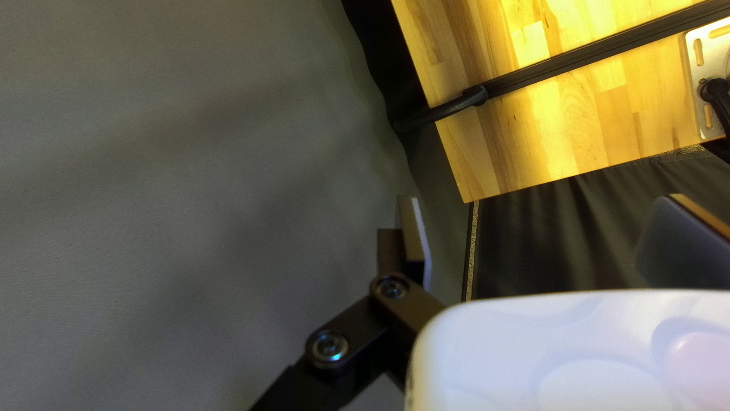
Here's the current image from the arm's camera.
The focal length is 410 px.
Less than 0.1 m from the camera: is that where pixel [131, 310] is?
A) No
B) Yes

A) No

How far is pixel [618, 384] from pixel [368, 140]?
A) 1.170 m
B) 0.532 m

B) 0.532 m

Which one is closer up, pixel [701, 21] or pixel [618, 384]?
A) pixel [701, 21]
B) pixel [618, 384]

B) pixel [618, 384]

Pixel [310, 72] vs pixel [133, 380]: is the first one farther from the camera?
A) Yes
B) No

A) Yes

